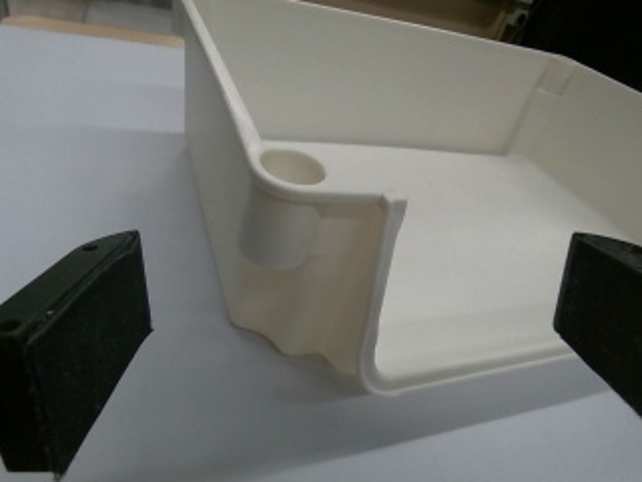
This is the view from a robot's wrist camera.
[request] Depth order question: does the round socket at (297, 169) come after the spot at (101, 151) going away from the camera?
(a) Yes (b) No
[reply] b
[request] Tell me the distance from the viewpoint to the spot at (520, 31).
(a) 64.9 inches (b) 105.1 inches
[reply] a
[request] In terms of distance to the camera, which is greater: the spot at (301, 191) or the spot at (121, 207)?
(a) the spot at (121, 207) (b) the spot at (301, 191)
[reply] a
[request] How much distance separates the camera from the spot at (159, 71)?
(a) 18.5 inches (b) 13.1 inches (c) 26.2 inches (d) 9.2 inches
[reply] b
